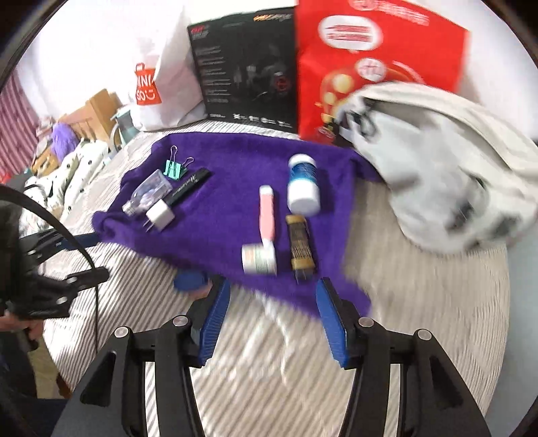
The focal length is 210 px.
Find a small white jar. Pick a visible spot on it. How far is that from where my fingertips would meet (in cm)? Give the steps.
Where the fingertips would meet: pixel (275, 285), depth ≈ 12.9 cm
Small white jar: pixel (303, 190), depth ≈ 22.8 cm
Forward = object depth − fingertip depth = 22.8 − 12.9 = 9.9 cm
Right of the fingertips ≈ 3.2 cm
Down from the fingertips ≈ -7.9 cm
Straight-line distance = √(forward² + right² + down²) = √(9.9² + 3.2² + (-7.9)²) = 13.1 cm
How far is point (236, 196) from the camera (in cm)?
27.6
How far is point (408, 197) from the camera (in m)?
0.203
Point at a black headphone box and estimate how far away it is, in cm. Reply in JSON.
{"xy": [243, 55], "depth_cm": 24.9}
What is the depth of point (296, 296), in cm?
17.4
